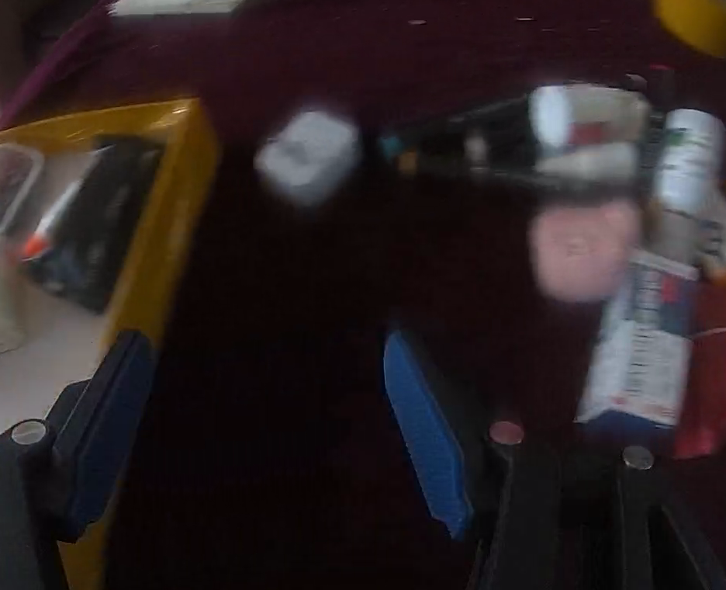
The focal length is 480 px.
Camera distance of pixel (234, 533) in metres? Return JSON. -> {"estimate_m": 0.206}
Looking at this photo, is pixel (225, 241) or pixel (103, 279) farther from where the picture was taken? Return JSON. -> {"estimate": "pixel (225, 241)"}
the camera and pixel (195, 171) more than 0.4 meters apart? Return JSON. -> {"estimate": false}
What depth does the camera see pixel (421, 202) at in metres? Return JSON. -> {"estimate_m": 0.278}
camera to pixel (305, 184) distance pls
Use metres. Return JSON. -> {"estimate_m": 0.291}
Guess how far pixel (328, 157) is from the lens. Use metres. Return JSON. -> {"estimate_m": 0.282}
